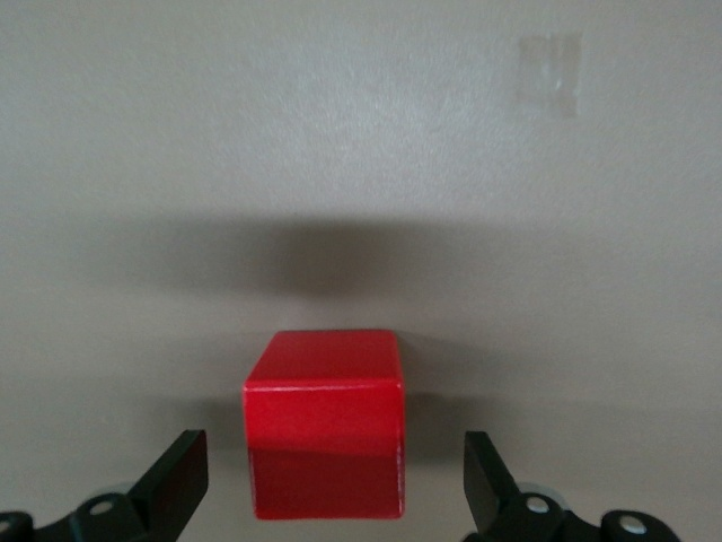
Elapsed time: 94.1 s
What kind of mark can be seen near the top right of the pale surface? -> There is a faint, squarish patch that looks like a piece of clear or tan tape.
Which direction along each gripper axis, and how far, to get the fingertips on the red block at <325, 437>? Roughly is fine. Spell it out. -> Left by zero centimetres, up by one centimetre and back by three centimetres.
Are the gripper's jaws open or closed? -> They are open.
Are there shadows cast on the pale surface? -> Yes, there are.
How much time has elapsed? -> 94.1 s
